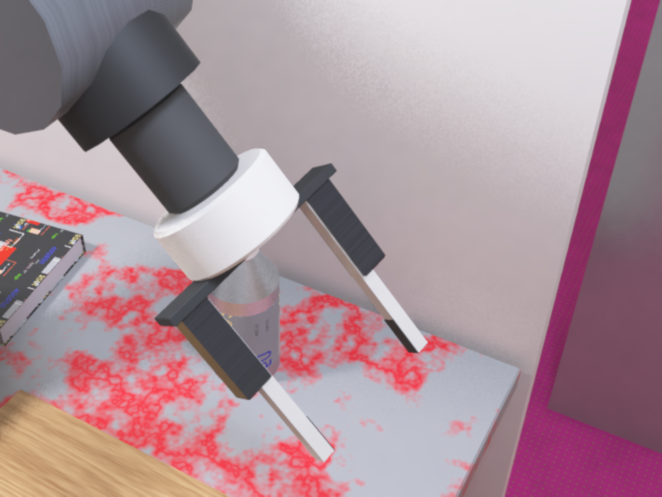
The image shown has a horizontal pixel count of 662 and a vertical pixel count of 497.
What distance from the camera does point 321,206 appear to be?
0.55 metres

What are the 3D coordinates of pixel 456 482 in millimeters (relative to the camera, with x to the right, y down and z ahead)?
(104, 194, 804)

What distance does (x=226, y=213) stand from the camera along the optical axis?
486mm

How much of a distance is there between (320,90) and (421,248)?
0.564 feet

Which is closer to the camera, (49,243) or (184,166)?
(184,166)

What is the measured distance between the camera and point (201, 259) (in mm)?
497

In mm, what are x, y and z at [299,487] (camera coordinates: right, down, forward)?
(-26, 196, 796)

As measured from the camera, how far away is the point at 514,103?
74.7cm

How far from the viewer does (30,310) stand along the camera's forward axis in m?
0.93

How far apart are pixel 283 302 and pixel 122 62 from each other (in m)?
0.52

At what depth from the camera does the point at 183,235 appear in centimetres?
49.2

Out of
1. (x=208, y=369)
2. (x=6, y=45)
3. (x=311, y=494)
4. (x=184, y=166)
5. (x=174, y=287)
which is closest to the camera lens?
(x=6, y=45)

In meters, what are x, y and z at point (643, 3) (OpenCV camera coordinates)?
(1.010, -0.791, 3.133)

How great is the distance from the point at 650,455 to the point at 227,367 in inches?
57.75

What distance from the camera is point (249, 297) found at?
806mm

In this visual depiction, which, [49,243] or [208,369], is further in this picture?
[49,243]

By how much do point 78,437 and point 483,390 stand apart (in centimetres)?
36.0

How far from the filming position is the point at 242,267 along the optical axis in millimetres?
801

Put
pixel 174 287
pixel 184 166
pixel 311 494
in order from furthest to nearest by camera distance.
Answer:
pixel 174 287 → pixel 311 494 → pixel 184 166

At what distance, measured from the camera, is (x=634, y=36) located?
2971mm

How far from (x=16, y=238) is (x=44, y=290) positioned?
7.1 cm

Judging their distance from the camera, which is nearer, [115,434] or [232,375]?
[232,375]

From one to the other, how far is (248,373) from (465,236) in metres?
0.38
